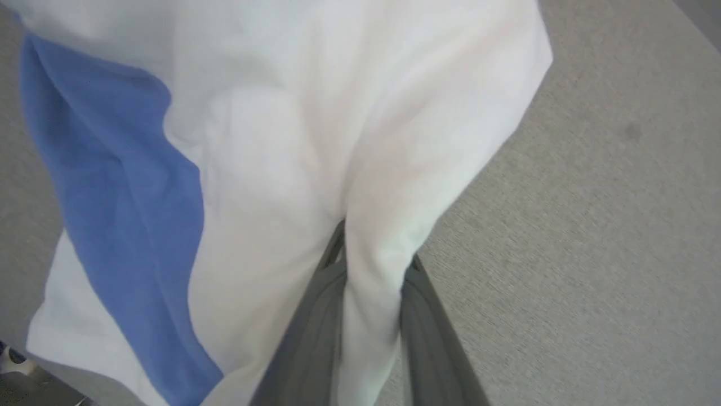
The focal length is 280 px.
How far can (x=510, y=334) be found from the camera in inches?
5.79

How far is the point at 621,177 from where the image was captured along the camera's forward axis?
0.516 feet

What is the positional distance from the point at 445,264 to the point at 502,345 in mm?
56

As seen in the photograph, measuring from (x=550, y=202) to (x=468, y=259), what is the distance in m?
0.06

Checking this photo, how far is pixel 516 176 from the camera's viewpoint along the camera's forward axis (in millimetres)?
149

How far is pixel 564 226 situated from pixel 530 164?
41mm

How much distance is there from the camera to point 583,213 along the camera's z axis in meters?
0.16

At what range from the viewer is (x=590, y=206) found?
15.6 centimetres

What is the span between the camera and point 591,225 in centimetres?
15.7

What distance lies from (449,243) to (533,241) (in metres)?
0.05

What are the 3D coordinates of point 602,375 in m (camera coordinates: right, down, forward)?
(0.142, 0.101, 0.154)

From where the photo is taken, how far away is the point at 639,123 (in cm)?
16.1

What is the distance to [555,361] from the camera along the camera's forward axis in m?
0.15

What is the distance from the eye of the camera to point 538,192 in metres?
0.15

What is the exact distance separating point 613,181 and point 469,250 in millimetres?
100

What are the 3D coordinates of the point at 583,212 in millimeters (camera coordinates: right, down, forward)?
(128, 7, 156)

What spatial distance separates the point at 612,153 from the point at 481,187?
0.289 feet

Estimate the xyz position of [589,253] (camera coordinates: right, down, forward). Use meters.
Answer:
(0.132, 0.030, 0.156)
